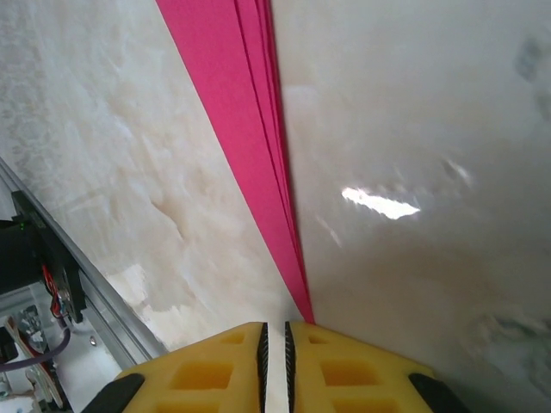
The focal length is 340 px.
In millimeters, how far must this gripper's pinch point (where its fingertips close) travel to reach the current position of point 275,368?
19

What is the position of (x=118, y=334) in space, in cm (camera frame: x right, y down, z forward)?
(-11.4, 9.0, 24.5)

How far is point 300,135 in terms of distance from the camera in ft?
0.24

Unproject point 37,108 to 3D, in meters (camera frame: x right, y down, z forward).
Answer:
(-0.167, -0.071, 0.235)

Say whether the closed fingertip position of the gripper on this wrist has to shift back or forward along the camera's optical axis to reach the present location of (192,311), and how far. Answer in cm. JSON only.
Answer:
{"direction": "forward", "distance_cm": 4.5}

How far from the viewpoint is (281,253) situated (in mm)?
86

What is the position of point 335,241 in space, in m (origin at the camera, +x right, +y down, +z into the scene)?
(0.013, 0.007, 0.074)

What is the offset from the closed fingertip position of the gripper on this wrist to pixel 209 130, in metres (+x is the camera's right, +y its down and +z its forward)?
(-0.019, -0.058, 0.003)

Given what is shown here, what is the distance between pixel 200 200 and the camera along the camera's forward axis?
110mm

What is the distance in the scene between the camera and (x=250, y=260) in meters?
0.10

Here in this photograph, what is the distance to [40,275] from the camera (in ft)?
1.10

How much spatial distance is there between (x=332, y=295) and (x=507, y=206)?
0.04m

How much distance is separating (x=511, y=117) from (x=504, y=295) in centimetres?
2.7

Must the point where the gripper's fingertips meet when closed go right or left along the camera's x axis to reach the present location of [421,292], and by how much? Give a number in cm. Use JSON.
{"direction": "right", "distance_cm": 2.7}

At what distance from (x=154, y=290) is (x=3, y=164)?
44.0cm

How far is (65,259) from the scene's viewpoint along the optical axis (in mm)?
290

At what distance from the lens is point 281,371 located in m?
0.10

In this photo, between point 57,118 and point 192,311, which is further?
point 57,118

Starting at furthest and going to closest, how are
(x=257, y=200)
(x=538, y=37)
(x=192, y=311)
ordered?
(x=192, y=311), (x=257, y=200), (x=538, y=37)

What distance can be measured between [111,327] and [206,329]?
160 millimetres

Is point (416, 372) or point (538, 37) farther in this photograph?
point (416, 372)

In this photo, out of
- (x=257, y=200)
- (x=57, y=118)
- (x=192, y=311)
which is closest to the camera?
(x=257, y=200)

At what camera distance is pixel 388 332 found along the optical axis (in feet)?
0.23

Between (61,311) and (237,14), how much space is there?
37.0 cm

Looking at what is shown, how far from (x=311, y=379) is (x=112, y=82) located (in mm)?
131

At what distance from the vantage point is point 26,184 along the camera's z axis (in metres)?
0.36

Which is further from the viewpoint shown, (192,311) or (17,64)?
(17,64)
